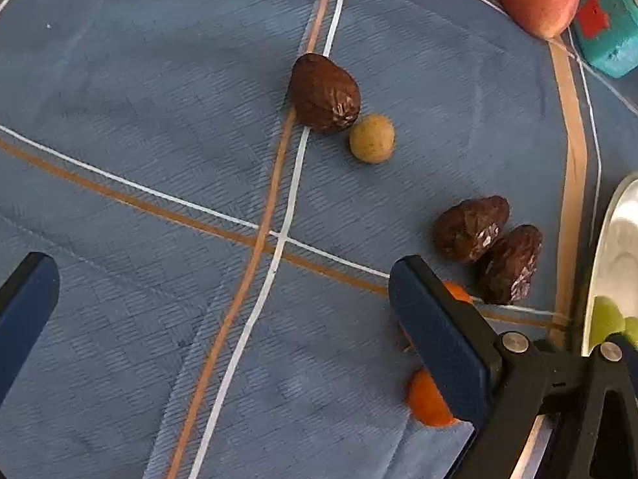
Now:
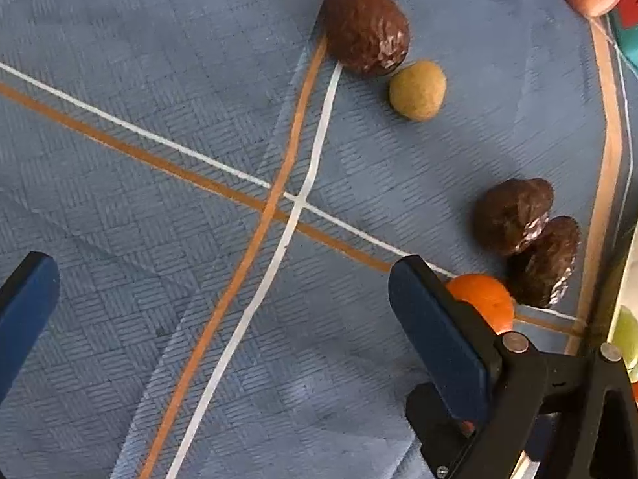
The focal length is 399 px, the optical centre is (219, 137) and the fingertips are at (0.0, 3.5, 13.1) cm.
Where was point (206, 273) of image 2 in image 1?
[214, 296]
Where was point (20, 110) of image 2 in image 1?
[62, 182]
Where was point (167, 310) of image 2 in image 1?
[186, 327]
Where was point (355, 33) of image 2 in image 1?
[312, 103]
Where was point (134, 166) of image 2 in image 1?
[154, 220]
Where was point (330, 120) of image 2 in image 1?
[301, 172]
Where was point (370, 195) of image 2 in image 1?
[338, 227]
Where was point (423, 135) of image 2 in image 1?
[381, 175]
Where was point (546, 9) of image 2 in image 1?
[496, 42]
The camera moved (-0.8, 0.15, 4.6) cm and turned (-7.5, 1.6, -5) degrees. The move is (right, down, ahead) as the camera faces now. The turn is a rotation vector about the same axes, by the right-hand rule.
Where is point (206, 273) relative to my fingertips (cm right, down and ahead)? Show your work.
Same point in image 1: (214, 296)
Lens distortion: too large to triangulate
Estimated depth ~ 13.1 cm
Right of the camera ~ -0.5 cm
Down from the camera ~ 4.7 cm
Offset = (right, down, depth) - fingertips = (-0.5, 4.7, 13.1) - (0.0, 3.5, 13.1) = (-0.5, 1.2, 0.0) cm
Between the fingers? maybe
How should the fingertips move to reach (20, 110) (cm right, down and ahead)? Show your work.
Same point in image 1: (62, 182)
Lens distortion: too large to triangulate
Estimated depth ~ 13.4 cm
Right of the camera ~ -7.4 cm
Down from the camera ~ -1.0 cm
Offset = (right, down, depth) - fingertips = (-7.4, -1.0, 13.4) - (0.0, 3.5, 13.1) = (-7.4, -4.5, 0.3) cm
Between the fingers? no
